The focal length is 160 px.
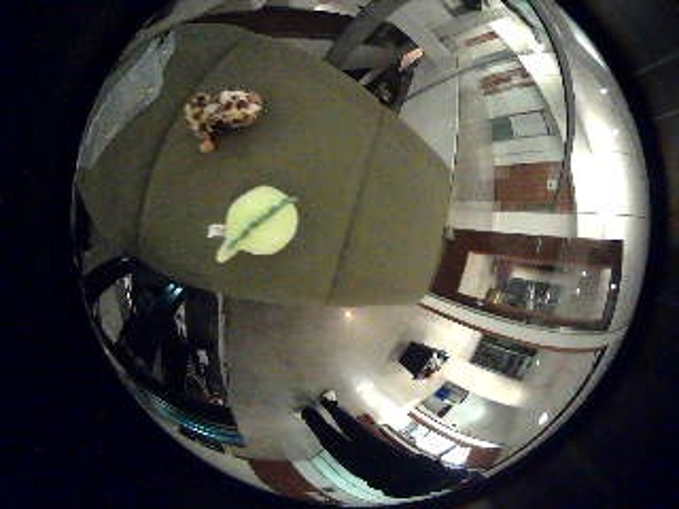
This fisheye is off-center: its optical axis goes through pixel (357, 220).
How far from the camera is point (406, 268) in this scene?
62.5cm

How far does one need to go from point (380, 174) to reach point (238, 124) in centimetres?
42.9

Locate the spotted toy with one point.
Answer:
[223,109]

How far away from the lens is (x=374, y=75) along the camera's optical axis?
4194 millimetres

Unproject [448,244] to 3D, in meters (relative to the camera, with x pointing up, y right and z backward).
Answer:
(-0.324, 0.988, -1.623)

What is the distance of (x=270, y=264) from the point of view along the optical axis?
1.128 ft

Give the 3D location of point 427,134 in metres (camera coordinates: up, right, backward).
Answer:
(1.404, 1.166, -2.446)

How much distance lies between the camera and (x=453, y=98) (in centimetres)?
224.4

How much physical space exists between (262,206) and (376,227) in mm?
360

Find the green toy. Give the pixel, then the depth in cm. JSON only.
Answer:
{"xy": [257, 221], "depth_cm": 23.1}

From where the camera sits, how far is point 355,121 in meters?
0.462

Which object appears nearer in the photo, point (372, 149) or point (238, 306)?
point (372, 149)

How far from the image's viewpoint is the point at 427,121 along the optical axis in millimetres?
2550

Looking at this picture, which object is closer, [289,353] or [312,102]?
[312,102]

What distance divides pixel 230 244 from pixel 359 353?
1356 mm

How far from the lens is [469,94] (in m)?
2.112

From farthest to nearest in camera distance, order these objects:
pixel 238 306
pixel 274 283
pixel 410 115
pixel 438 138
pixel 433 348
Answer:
pixel 410 115, pixel 438 138, pixel 433 348, pixel 238 306, pixel 274 283

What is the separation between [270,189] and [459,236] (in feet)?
6.014

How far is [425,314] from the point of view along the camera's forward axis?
1.515 m
